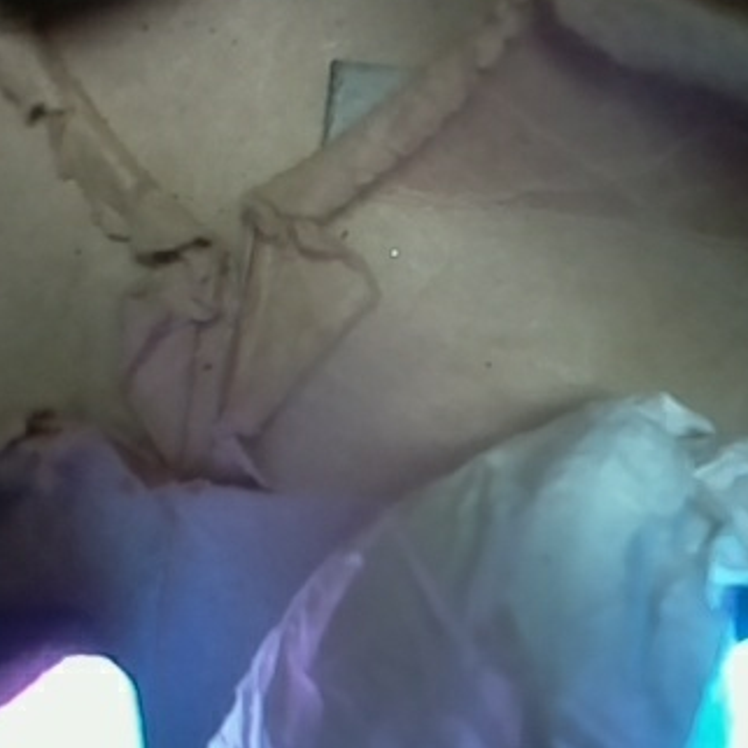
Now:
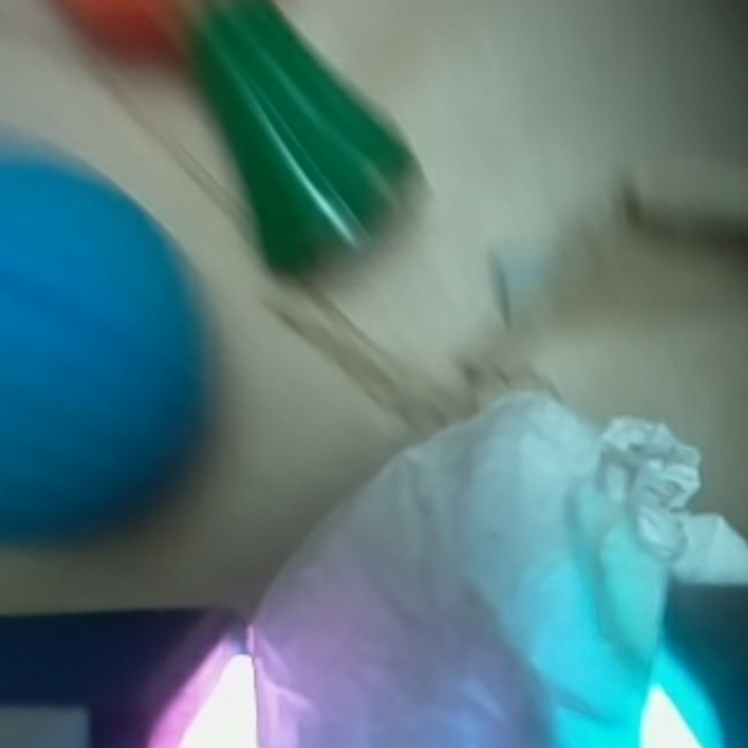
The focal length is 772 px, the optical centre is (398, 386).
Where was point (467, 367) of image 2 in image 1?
[252, 209]
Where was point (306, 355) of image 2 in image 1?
[9, 136]
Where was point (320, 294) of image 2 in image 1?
[48, 47]
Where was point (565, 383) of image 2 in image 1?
[393, 267]
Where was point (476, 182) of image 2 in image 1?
out of view
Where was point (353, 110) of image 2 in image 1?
out of view
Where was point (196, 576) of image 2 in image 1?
out of view
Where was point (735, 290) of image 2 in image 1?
[670, 187]
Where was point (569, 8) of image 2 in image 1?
out of view
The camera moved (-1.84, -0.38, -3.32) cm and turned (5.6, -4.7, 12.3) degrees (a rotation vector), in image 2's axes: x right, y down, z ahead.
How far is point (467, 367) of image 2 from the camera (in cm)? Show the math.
In image 1: (252, 209)
Lens distortion: small
With the camera's turn undone = (252, 209) rotated by (-5.6, 4.7, -12.3) degrees = (293, 315)
Parallax in x = 293 - 467 = -174 px
Pixels from centre = 293 - 398 = -105 px
Depth = (focal length * move right - pixels from centre * move ahead) / parallax = (772 * (-1.84) - (-105) * (-3.32)) / (-174) = (-1420.48 - 348.6) / (-174) = -1769.08 / (-174) = 10.2 cm
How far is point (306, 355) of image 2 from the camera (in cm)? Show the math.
In image 1: (9, 136)
Lens distortion: too large to triangulate
Estimated depth ≈ 10.0 cm
